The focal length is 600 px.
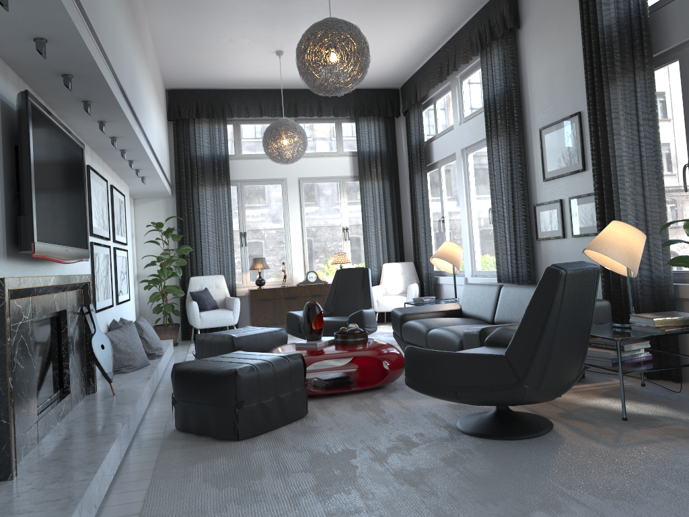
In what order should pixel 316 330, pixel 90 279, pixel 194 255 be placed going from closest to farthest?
pixel 90 279
pixel 316 330
pixel 194 255

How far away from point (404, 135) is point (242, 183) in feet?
7.99

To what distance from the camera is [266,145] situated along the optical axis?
6.57m

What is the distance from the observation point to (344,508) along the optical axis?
7.06 ft

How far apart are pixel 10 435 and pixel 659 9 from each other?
4285mm

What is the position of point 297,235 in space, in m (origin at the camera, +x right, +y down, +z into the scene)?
(-0.65, 0.02, 8.22)

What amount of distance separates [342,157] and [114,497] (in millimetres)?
6442

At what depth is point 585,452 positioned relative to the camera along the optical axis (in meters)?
2.57

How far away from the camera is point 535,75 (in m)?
5.24

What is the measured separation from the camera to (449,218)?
24.5 feet

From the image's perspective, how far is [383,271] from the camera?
324 inches

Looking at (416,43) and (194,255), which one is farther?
(194,255)

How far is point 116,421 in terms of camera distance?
3054mm

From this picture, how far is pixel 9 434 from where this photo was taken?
226 centimetres

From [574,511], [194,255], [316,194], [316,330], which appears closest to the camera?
[574,511]

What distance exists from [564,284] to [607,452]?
731mm

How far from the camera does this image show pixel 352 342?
13.6ft

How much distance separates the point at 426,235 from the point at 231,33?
3479mm

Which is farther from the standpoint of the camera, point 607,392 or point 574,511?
point 607,392

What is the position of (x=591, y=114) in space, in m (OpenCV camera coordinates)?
(1.79, -0.87, 4.32)

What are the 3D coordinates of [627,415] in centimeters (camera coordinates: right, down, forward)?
(146, 93, 308)

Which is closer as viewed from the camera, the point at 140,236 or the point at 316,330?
the point at 316,330

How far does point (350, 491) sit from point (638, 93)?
123 inches
